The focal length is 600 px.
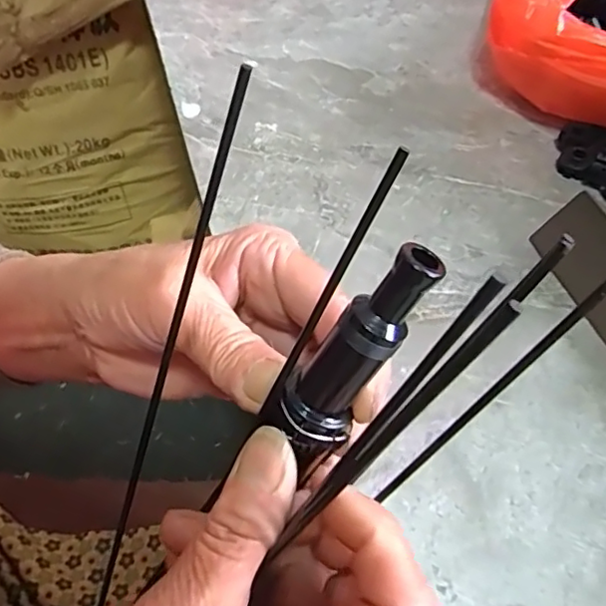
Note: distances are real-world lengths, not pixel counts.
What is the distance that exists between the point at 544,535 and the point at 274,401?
13.0 centimetres

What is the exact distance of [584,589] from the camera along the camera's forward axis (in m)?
0.223

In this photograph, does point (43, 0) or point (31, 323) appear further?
point (43, 0)

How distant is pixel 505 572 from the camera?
0.748 feet

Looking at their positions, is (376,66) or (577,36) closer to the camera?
(577,36)

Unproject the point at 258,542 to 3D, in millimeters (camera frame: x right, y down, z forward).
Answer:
(-12, 67, 169)

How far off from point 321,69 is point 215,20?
0.116 metres

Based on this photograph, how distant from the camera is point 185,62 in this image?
44.7 cm

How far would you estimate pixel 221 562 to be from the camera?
165 mm

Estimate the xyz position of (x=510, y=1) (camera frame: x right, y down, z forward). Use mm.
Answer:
(123, -178, 355)

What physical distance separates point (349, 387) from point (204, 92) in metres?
0.312

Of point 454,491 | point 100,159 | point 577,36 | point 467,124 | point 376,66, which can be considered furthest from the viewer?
point 100,159

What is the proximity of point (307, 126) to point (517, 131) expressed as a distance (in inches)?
5.28

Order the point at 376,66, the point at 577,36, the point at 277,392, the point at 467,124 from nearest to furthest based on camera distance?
the point at 277,392 → the point at 577,36 → the point at 467,124 → the point at 376,66

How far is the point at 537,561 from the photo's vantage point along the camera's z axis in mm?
229

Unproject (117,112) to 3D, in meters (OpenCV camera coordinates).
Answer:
(-0.345, -0.354, 1.114)

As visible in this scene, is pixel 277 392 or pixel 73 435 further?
pixel 73 435

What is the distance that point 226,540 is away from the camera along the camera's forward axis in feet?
0.553

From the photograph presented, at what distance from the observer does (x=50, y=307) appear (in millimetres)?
256

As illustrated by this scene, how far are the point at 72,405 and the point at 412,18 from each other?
3.400 feet

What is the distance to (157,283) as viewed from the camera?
0.208 metres

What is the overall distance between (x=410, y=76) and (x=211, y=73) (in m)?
0.144

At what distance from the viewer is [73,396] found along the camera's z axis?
1.229m
